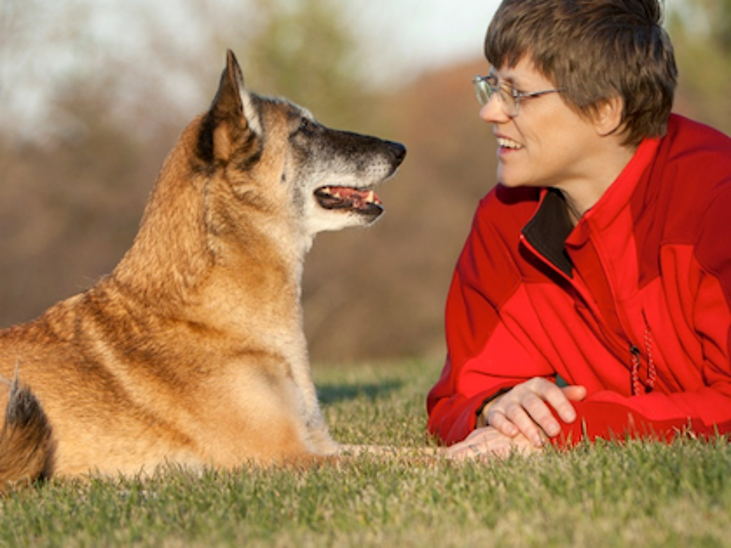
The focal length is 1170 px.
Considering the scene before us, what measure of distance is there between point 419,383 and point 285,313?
3645mm

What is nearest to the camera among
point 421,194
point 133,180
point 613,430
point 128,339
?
point 613,430

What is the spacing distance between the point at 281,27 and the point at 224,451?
108 ft

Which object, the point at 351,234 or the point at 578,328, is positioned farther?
the point at 351,234

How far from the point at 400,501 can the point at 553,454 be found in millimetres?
735

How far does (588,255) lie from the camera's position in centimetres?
488

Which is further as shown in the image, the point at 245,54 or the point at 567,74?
the point at 245,54

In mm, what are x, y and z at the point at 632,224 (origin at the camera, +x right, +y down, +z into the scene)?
(1069, -199, 4697)

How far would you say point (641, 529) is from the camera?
10.6 ft

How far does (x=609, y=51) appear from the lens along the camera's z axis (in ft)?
15.0

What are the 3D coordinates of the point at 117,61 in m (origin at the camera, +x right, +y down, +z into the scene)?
(-6.22, -5.32, 29.30)

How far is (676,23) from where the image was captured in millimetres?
35750

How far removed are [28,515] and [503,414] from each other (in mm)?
1833

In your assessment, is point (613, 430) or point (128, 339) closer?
point (613, 430)

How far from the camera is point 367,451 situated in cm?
517

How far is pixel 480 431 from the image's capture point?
4.76 metres

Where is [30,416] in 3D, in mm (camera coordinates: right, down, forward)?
(-1311, 555, 4632)

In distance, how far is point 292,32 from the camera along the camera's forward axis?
36.8 meters

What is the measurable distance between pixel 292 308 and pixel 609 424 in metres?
1.74

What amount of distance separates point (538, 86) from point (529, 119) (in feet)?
0.45

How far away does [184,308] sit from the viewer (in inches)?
211

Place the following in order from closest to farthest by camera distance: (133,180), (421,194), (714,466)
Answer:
(714,466) < (133,180) < (421,194)

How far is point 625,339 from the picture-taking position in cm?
493
